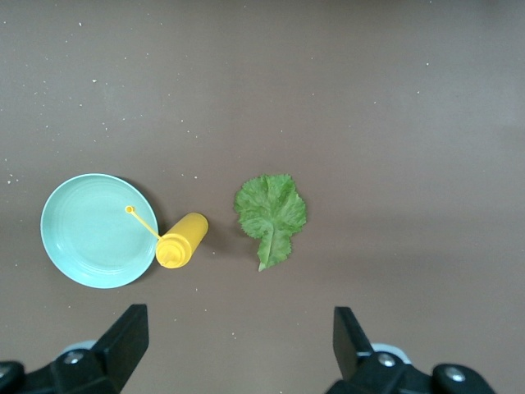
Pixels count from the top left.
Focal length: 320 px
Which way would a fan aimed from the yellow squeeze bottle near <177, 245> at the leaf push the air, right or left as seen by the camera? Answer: right
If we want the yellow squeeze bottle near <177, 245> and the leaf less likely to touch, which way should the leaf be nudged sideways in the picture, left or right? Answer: right
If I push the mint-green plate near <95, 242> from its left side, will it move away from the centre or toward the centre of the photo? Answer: toward the centre
